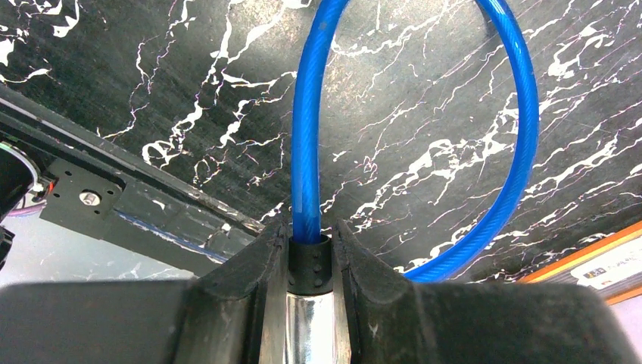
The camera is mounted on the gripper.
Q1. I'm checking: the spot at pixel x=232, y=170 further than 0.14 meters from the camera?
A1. Yes.

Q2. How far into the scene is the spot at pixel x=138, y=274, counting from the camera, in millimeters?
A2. Somewhere near 453 millimeters.

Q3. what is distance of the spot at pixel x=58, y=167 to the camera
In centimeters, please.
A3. I'd estimate 31.8 centimeters.

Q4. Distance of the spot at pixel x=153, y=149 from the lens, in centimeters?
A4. Approximately 30.7 centimeters.

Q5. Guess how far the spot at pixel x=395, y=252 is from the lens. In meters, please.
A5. Somewhere near 0.433 meters.

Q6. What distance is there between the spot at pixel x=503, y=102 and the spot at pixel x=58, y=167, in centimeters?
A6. It comes to 42.1 centimeters.

